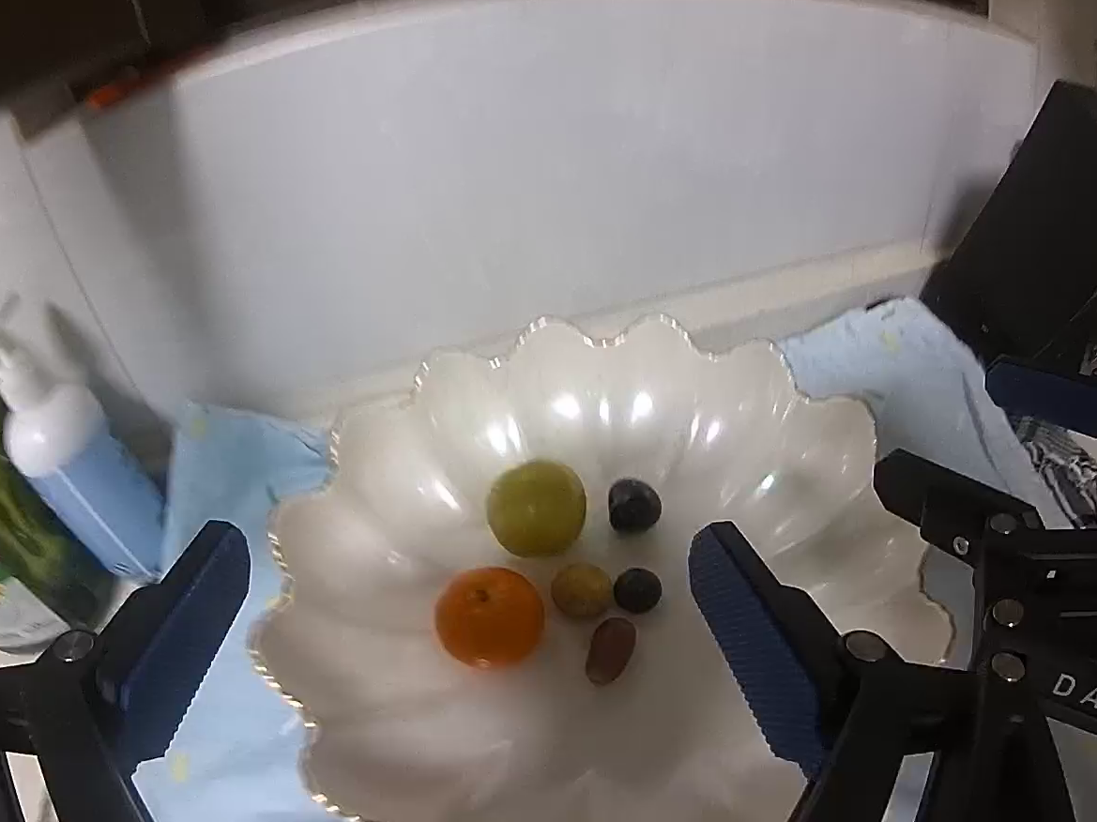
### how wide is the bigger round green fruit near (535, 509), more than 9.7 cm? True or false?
False.

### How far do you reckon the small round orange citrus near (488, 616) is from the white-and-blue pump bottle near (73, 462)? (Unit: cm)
21.2 cm.

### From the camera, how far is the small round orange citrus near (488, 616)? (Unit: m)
0.218 m.

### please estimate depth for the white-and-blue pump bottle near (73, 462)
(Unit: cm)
23.5 cm.

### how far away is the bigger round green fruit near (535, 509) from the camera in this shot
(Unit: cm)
25.2 cm.

